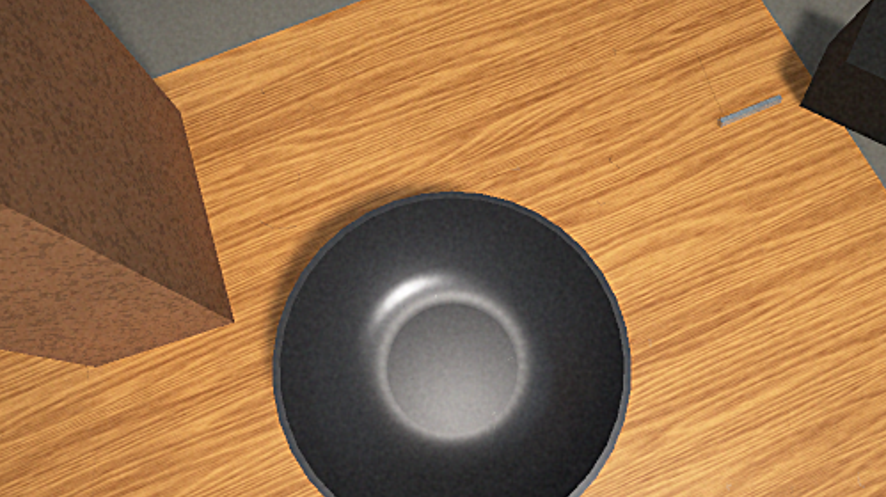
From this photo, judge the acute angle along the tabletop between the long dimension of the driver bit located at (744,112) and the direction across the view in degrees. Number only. 23
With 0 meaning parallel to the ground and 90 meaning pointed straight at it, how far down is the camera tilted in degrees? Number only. 72
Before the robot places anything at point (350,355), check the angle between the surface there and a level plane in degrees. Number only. 34
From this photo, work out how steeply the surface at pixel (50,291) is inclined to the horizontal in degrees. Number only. 90
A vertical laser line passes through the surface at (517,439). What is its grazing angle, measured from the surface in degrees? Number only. 59
